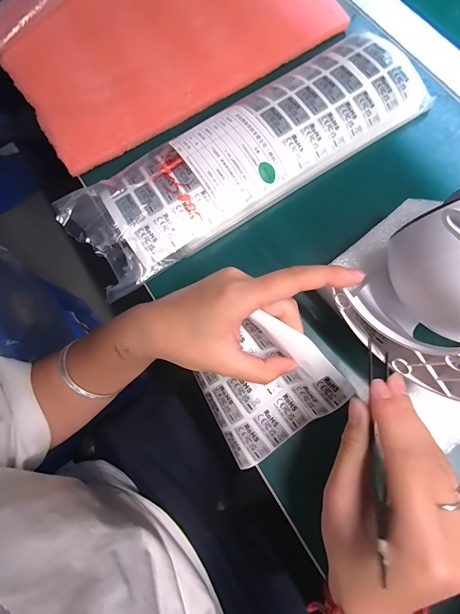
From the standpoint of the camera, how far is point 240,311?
0.687 ft

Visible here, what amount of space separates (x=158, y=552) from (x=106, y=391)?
0.173 metres

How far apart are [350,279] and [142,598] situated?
29.4 cm

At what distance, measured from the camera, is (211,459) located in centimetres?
48.2

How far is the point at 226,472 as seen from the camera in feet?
1.568

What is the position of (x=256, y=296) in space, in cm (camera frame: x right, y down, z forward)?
(1.7, -0.6, 20.5)

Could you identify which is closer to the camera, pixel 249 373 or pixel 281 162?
pixel 249 373

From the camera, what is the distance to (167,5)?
1.168 feet

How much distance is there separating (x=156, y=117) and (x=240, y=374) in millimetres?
273

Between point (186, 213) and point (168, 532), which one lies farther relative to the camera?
point (168, 532)

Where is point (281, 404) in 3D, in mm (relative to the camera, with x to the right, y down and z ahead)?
(40, 76, 259)

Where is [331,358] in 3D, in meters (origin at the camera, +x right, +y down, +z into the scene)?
(0.086, 0.044, 0.280)

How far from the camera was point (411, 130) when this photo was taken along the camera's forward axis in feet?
1.040

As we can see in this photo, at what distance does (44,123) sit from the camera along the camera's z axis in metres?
0.352

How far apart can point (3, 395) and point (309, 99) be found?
382 mm

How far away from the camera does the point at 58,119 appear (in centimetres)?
34.7

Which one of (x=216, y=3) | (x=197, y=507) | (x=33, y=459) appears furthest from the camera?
(x=197, y=507)

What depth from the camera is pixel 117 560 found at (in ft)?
0.832

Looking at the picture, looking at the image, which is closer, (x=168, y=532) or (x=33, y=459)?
(x=33, y=459)

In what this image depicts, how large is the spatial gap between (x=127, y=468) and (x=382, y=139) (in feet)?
1.588

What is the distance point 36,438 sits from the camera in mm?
292

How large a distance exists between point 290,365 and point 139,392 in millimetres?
377

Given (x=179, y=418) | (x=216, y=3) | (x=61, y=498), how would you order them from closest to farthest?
(x=61, y=498)
(x=216, y=3)
(x=179, y=418)
